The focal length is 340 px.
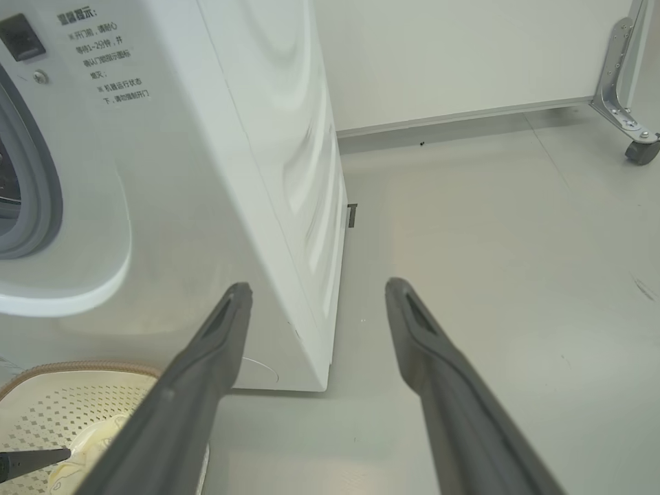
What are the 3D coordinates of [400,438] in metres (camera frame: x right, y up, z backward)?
(0.089, -0.241, -0.428)

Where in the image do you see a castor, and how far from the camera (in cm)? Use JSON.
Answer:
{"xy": [644, 148], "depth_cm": 67.3}

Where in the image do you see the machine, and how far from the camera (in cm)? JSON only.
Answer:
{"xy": [210, 171], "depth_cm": 22.0}

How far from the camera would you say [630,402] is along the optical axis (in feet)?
1.340

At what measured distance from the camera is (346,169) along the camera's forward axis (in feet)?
2.965

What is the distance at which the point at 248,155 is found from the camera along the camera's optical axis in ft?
0.848

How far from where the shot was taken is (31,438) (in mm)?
447

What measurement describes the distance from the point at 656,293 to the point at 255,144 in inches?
24.08

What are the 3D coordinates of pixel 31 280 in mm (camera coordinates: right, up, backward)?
(-344, -39, -371)

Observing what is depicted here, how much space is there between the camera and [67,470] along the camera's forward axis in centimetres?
40.5

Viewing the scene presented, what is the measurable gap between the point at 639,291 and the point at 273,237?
0.561 m

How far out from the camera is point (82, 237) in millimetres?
309

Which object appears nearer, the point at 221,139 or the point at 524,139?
the point at 221,139

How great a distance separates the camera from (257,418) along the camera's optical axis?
48.0 cm

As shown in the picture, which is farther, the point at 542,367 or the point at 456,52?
the point at 456,52

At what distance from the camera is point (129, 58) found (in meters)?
0.173

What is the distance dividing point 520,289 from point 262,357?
41.9 centimetres

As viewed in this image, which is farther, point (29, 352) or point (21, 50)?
point (29, 352)

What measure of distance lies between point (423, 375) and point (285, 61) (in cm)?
36.9
